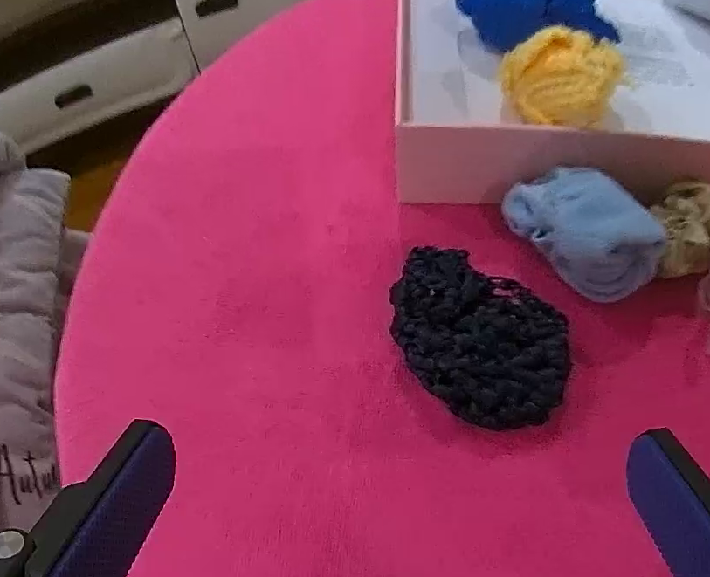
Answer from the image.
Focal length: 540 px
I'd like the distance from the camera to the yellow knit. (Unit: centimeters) 26.2 cm.
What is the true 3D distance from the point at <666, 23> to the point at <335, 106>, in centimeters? 28.4 cm.
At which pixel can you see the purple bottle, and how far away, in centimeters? I can't see the purple bottle here.
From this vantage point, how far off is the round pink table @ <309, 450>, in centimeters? 24.1 cm.
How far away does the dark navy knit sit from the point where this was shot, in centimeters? 24.0 cm.
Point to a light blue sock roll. <587, 223>
